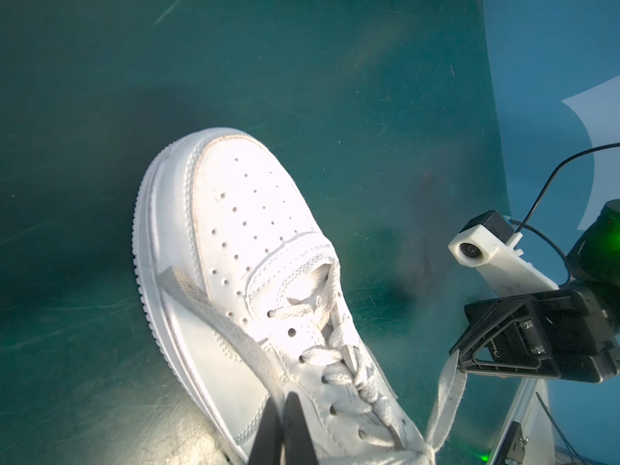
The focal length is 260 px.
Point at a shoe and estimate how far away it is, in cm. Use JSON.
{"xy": [237, 265], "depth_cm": 11.9}
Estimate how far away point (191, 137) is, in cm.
12.7
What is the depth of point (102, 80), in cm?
13.8
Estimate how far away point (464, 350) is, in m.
0.238
